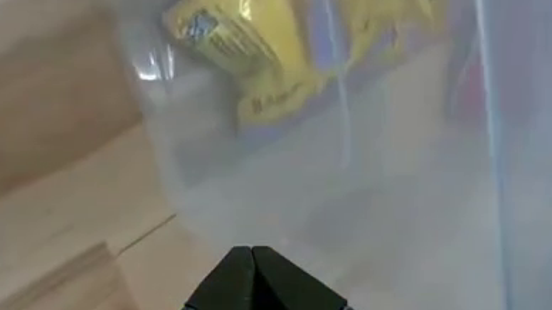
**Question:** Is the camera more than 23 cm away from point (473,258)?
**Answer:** yes

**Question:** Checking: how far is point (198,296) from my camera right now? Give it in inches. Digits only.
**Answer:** 2.9

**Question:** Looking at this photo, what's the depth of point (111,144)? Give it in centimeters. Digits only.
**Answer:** 17.5

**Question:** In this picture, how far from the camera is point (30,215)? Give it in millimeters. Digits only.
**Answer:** 154

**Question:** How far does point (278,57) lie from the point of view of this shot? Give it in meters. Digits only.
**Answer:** 0.222

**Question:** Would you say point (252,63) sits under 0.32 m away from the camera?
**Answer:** yes

